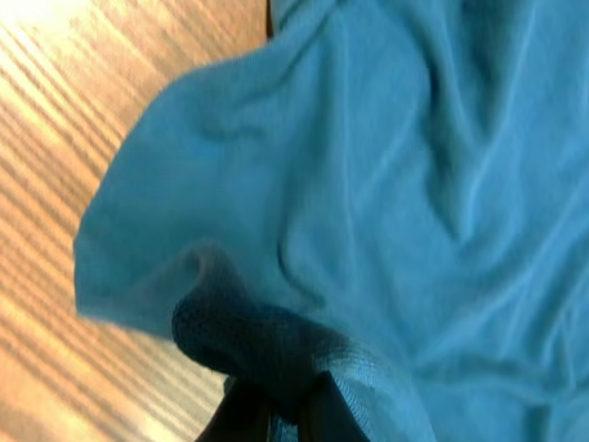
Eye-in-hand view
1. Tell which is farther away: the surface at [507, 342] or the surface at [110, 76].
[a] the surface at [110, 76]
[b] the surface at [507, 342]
b
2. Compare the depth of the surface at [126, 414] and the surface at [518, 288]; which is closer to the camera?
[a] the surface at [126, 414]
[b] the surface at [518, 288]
a
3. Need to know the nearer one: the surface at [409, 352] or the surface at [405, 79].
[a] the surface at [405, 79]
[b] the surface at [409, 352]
a
